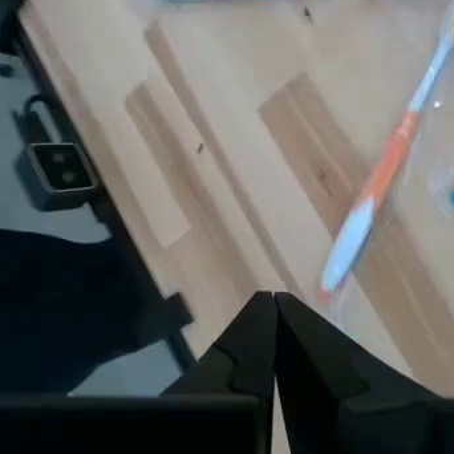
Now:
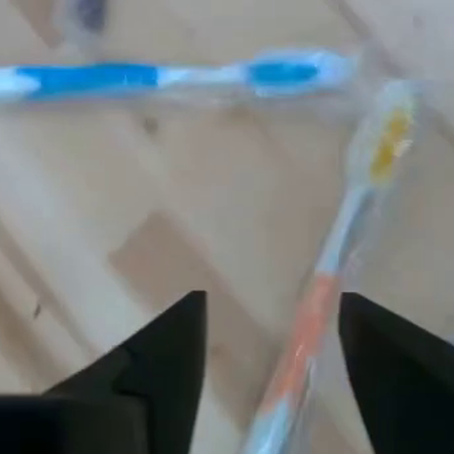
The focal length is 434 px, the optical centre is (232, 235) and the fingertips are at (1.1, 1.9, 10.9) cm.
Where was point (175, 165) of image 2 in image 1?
[319, 40]
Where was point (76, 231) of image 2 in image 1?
[239, 90]
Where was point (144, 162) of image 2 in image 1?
[297, 40]
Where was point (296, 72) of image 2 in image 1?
out of view
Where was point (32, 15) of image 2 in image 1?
out of view
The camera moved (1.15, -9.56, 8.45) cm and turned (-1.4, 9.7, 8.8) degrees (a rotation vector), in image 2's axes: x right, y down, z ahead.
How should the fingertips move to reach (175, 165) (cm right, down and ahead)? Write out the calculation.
Match in image 1: (319, 40)
Lens distortion: small
Corrected for the turn = (319, 40) rotated by (1.4, -9.7, -8.8) degrees = (214, 24)
Disparity in y = 24 - 165 = -141 px
Pixels from centre = 24 - 235 = -211 px
Depth = (focal length * move down - pixels from centre * move ahead) / disparity = (434 * (-9.56) - (-211) * 8.45) / (-141) = (-4149.04 - (-1782.95)) / (-141) = -2366.09 / (-141) = 16.8 cm
Right of the camera = (x - centre x) * depth / focal length = (175 - 232) * 16.8 / 434 = -2.2 cm
Down from the camera = (y - centre y) * depth / focal length = (165 - 235) * 16.8 / 434 = -2.7 cm
From the fingertips = (right, down, depth) - fingertips = (-2.2, -2.7, 16.8) - (1.1, 1.9, 10.9) = (-3.3, -4.6, 5.9) cm
If I closed now, would that point be between the fingertips? no
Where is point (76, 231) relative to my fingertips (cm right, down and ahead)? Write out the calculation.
Match in image 1: (239, 90)
Lens distortion: small
Corrected for the turn = (239, 90) rotated by (1.4, -9.7, -8.8) degrees = (141, 82)
Disparity in y = 82 - 231 = -149 px
Pixels from centre = 82 - 235 = -153 px
Depth = (focal length * move down - pixels from centre * move ahead) / disparity = (434 * (-9.56) - (-153) * 8.45) / (-149) = (-4149.04 - (-1292.85)) / (-149) = -2856.19 / (-149) = 19.2 cm
Right of the camera = (x - centre x) * depth / focal length = (76 - 232) * 19.2 / 434 = -6.9 cm
Down from the camera = (y - centre y) * depth / focal length = (231 - 235) * 19.2 / 434 = -0.2 cm
From the fingertips = (right, down, depth) - fingertips = (-6.9, -0.2, 19.2) - (1.1, 1.9, 10.9) = (-8.0, -2.1, 8.3) cm
If I closed now, would that point be between the fingertips? no
